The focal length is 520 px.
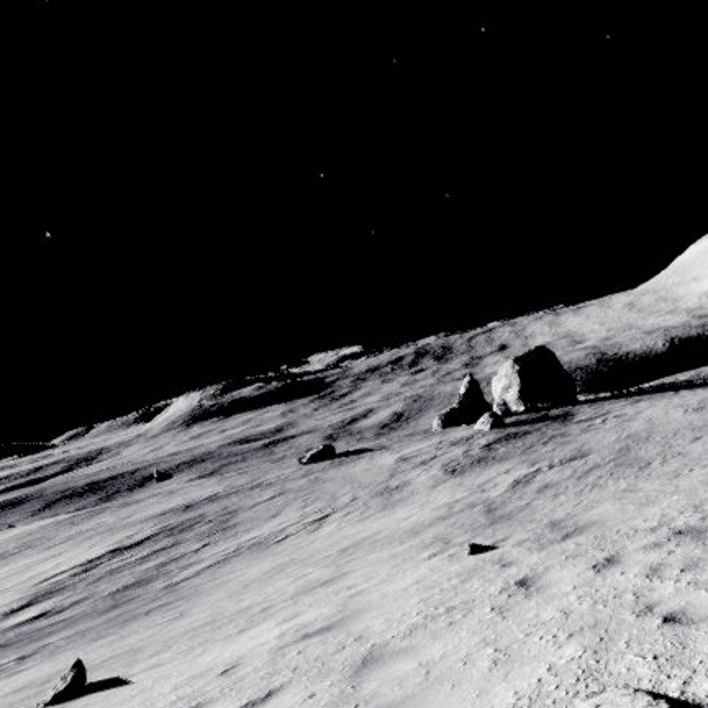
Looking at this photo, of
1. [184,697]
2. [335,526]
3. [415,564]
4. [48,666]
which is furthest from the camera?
[335,526]

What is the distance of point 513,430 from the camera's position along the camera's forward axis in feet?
114

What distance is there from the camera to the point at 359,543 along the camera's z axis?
15.9m

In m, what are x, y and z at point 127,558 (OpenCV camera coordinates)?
(-10.49, 9.66, 27.07)

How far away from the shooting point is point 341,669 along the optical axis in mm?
5766

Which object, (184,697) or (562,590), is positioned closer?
(562,590)

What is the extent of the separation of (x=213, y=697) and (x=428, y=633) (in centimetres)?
259

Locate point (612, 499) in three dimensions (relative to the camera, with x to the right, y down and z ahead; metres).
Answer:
(5.46, 3.07, 10.59)

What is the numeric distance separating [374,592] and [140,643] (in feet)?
19.0

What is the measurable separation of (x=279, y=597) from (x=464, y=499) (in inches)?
292

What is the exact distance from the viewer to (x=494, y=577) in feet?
24.4

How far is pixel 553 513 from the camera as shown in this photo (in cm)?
1136

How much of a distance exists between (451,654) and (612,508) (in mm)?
5976

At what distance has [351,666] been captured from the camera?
5755 mm

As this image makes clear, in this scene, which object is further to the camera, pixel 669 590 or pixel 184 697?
pixel 184 697

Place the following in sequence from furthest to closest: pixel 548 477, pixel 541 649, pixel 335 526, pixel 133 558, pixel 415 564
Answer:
pixel 133 558 → pixel 335 526 → pixel 548 477 → pixel 415 564 → pixel 541 649

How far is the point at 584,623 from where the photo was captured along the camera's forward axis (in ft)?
14.8

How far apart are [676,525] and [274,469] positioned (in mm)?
44721

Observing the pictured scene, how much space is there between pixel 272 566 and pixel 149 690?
8998 mm

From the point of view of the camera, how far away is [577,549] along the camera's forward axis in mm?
7281

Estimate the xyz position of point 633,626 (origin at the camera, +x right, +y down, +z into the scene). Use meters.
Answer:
(2.23, 2.17, 4.03)

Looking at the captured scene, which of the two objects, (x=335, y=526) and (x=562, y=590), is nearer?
(x=562, y=590)

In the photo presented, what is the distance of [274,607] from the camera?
11.4 m
